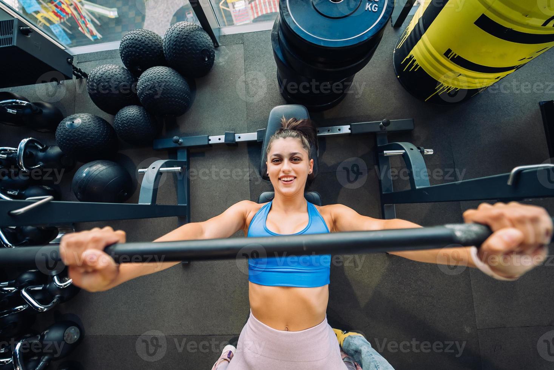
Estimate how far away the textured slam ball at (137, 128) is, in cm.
171.1
